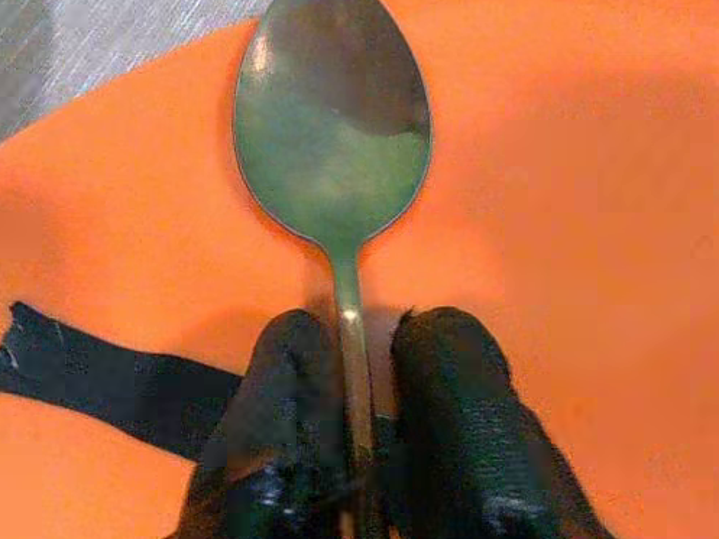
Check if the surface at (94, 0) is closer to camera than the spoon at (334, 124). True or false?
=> False.
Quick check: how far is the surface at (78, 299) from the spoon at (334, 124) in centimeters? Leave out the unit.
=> 5.8
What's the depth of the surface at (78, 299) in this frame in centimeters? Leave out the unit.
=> 10.7
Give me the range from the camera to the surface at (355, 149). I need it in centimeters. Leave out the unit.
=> 11.0
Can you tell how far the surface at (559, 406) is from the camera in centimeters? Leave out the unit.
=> 10.2
